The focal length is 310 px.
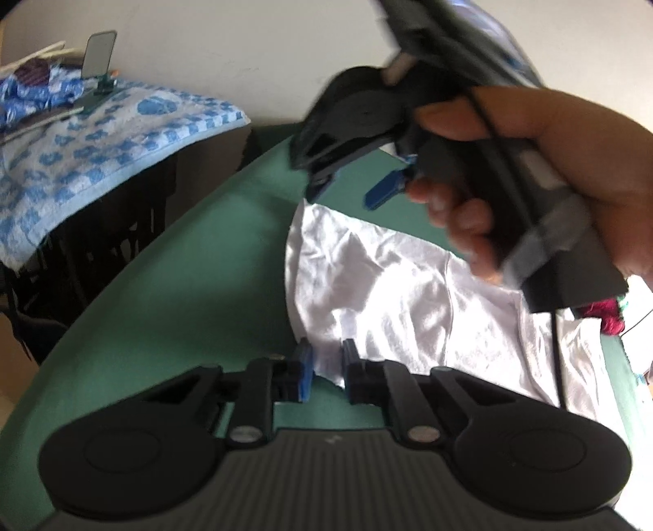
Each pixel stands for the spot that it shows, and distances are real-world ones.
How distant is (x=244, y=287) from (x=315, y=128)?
0.107 meters

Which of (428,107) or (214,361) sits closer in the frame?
(428,107)

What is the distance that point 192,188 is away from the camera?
642mm

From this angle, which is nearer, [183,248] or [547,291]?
[547,291]

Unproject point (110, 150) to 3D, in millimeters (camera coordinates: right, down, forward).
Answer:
(-252, -138, 251)

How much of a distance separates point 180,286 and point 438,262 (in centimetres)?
22.5

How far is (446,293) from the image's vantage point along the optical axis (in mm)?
248

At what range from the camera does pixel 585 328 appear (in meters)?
0.299

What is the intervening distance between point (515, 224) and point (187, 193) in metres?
0.710

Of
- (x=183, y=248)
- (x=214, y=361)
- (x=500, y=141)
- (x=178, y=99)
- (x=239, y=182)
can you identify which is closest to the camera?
(x=500, y=141)

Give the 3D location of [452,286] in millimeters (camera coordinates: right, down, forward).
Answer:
(106, 12, 264)

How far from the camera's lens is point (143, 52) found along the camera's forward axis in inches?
17.39

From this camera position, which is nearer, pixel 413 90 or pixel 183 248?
pixel 413 90

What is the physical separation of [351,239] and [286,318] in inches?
3.82

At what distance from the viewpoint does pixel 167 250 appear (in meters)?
0.187

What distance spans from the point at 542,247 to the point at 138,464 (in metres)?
0.137

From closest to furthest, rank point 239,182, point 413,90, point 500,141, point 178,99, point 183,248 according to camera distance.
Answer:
1. point 500,141
2. point 413,90
3. point 183,248
4. point 239,182
5. point 178,99

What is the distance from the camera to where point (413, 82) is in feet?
0.380

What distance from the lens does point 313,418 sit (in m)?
0.147

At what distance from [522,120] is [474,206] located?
4.6 cm

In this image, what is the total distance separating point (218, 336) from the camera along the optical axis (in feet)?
0.516

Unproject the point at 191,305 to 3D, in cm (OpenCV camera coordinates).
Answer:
(-8.5, 1.9, 16.4)

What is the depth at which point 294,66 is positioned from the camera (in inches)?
18.32
